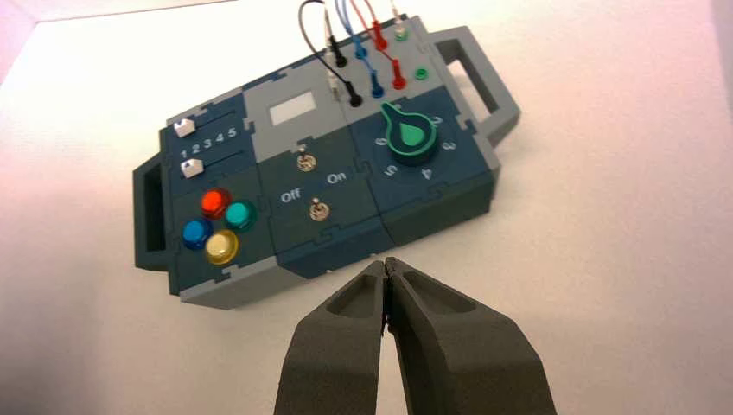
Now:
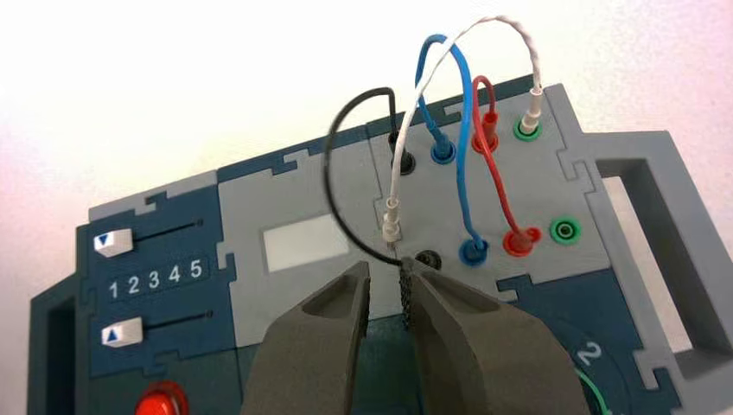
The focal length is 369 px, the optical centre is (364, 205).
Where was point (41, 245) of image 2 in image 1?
[118, 181]
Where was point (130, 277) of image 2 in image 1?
[193, 145]
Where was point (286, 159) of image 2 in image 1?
[280, 73]
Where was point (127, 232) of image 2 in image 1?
[191, 121]
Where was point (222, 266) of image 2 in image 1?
[247, 128]
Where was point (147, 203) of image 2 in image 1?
[201, 109]
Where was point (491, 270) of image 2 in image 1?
[387, 98]
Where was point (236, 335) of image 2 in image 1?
[256, 158]
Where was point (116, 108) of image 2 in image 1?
[169, 92]
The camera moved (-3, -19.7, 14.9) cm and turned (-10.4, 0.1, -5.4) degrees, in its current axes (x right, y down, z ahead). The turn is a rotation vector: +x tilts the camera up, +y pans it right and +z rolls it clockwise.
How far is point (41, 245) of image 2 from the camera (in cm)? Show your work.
Same point in image 1: (118, 181)
Lens distortion: small
Without the rotation = (118, 181) rotated by (10.4, -0.1, 5.4) degrees = (115, 88)
Disparity in y = 88 - 245 = -157 px
Pixels from centre = 88 - 205 = -117 px
Depth = (focal length · move down - pixels from centre · move ahead) / disparity = (369 · (-19.7) - (-117) · 14.9) / (-157) = (-7269.3 - (-1743.3)) / (-157) = -5526 / (-157) = 35.2 cm
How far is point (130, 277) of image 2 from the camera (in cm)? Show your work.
Same point in image 1: (193, 145)
Lens distortion: small
Without the rotation = (193, 145) rotated by (10.4, -0.1, 5.4) degrees = (193, 56)
Disparity in y = 56 - 277 = -221 px
Pixels from centre = 56 - 205 = -149 px
Depth = (focal length · move down - pixels from centre · move ahead) / disparity = (369 · (-19.7) - (-149) · 14.9) / (-221) = (-7269.3 - (-2220.1)) / (-221) = -5049.2 / (-221) = 22.8 cm
